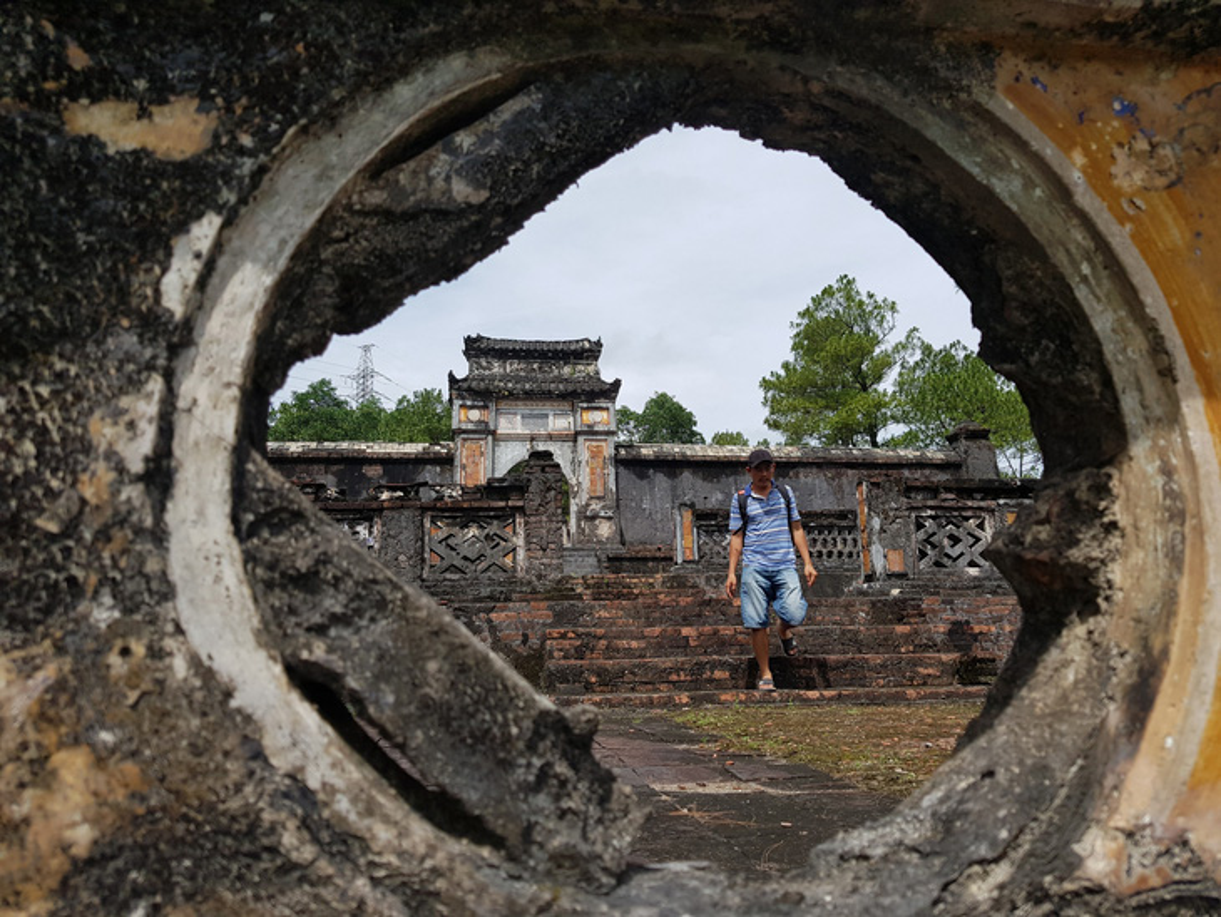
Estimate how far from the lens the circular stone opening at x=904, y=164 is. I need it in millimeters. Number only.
508
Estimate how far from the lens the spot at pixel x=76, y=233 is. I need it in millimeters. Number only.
461
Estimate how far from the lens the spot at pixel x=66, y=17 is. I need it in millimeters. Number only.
464
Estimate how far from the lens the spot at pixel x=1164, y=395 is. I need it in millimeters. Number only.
492
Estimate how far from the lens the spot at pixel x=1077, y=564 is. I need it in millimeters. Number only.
497
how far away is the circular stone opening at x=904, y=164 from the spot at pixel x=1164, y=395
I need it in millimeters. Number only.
137
